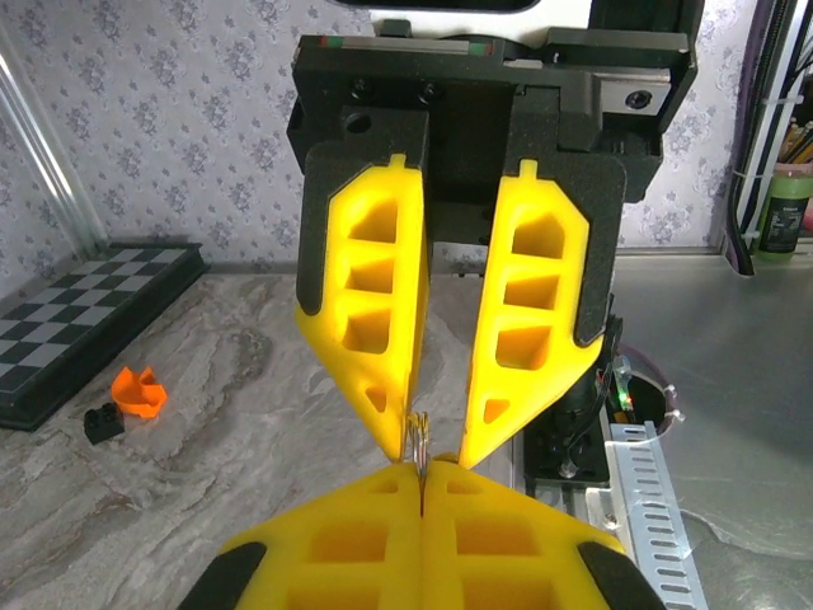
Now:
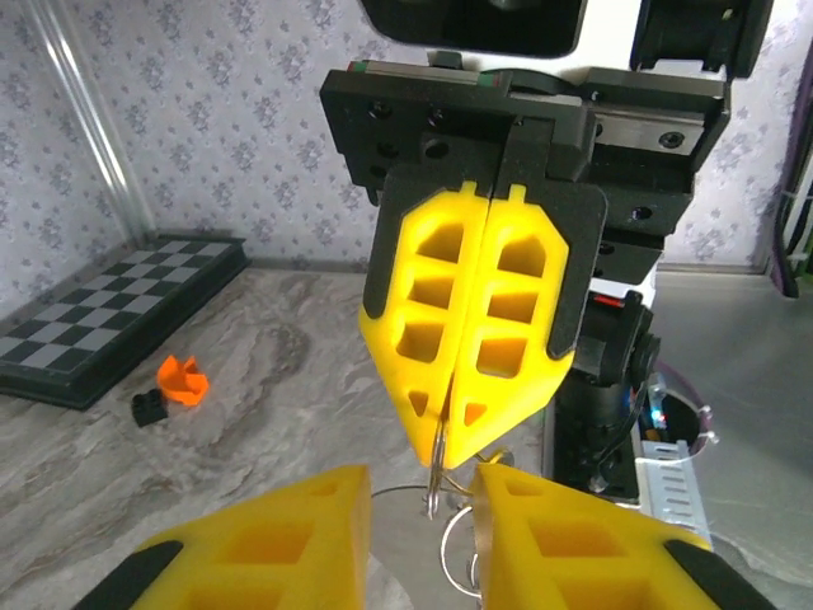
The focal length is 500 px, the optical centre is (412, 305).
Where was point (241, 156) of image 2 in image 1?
[193, 159]
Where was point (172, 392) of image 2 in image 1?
[127, 405]
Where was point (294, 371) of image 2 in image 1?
[256, 376]
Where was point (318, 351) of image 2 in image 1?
[281, 354]
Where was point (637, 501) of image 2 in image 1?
[607, 484]
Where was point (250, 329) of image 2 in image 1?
[210, 336]
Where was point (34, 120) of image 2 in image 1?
out of view
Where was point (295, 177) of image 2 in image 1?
[250, 178]
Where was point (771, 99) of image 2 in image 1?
[717, 81]
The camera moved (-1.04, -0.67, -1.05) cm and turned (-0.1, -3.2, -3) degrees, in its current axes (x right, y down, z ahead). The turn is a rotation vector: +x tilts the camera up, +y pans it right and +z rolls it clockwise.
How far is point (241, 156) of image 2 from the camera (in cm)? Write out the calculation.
In image 1: (193, 159)
Lens distortion: small
Without the rotation = (193, 159) rotated by (0.1, 3.2, 3) degrees = (233, 151)
Shift in x = 233 - 241 = -8 px, too small to triangulate
Depth by eye ≈ 79.4 cm
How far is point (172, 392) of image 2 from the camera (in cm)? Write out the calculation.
In image 1: (127, 405)
Lens distortion: small
Without the rotation = (127, 405) rotated by (0.1, 3.2, 3) degrees = (158, 387)
Shift in x = 158 - 172 = -14 px
Pixels from centre = 158 - 412 = -254 px
Depth = (focal length * move right - pixels from centre * move ahead) / shift = (500 * (-1.04) - (-254) * (-1.05)) / (-14) = (-520 - 266.7) / (-14) = -786.7 / (-14) = 56.2 cm
